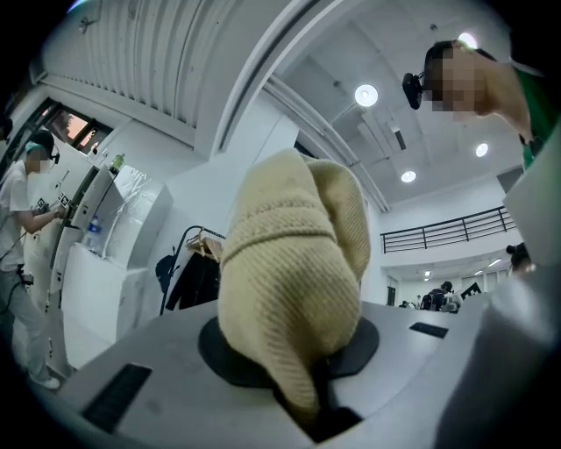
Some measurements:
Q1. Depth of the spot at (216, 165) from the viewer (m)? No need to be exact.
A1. 1.47 m

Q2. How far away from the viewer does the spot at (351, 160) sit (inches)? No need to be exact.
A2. 138 in

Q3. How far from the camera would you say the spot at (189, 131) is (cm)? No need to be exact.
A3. 121 cm

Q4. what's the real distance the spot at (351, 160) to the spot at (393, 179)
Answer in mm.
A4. 2216 mm

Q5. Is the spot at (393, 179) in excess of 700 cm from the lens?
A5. no

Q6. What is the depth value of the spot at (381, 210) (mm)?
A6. 4974 mm

